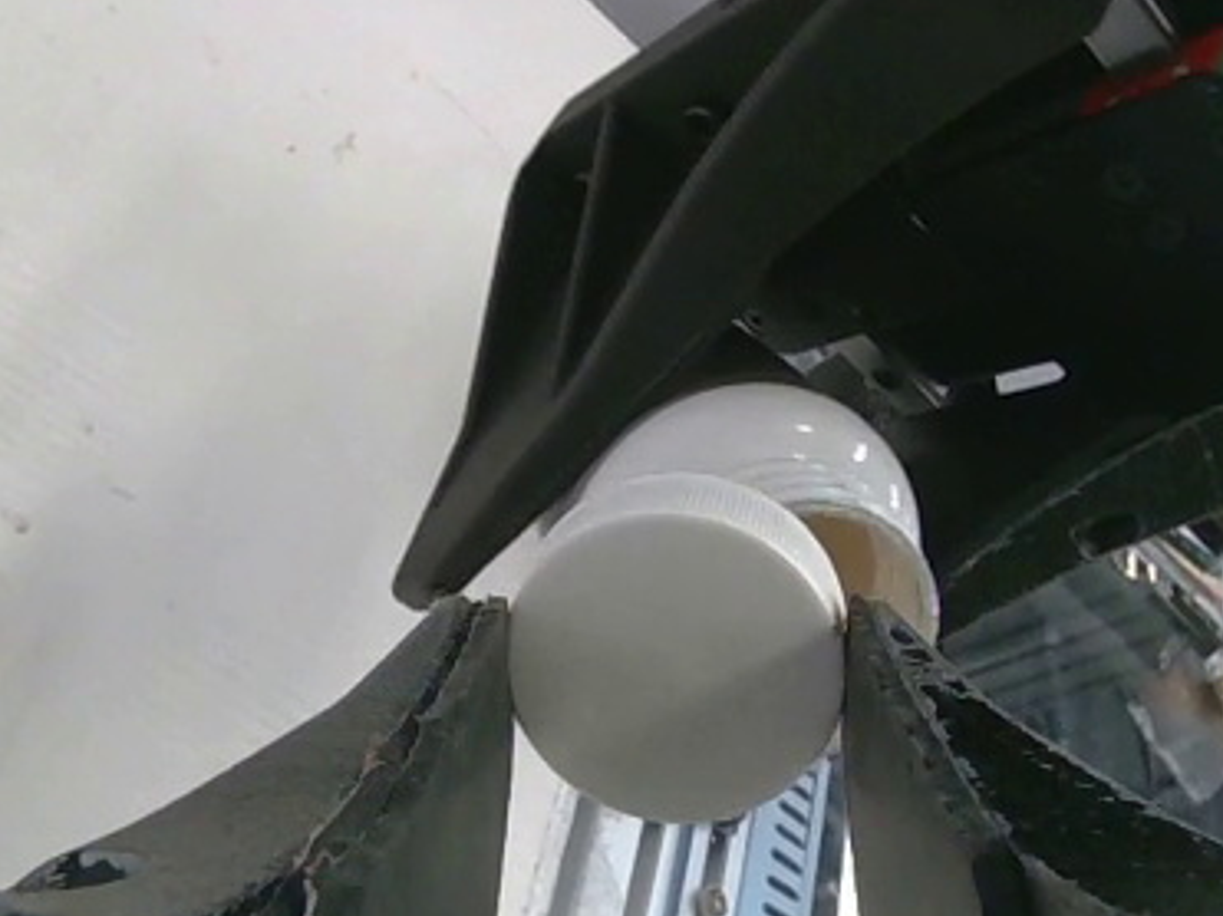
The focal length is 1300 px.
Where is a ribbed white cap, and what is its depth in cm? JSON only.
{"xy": [684, 607], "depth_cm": 14.0}
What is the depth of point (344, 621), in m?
0.394
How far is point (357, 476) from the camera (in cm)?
41.9
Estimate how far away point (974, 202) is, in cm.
18.4
